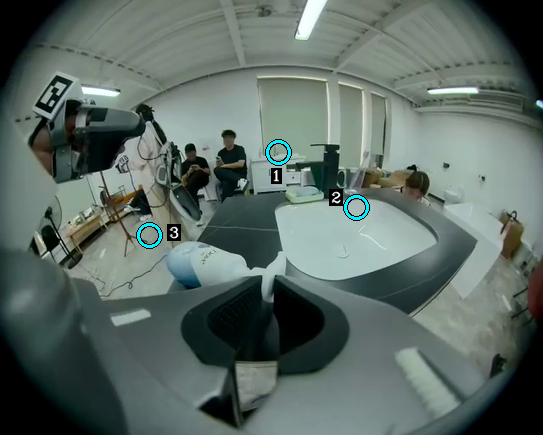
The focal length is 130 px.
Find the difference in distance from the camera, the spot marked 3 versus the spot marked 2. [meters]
My estimate is 1.2 meters.

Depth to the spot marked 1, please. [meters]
Estimated at 2.6 meters.

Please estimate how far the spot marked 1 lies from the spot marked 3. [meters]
Just about 2.8 meters.

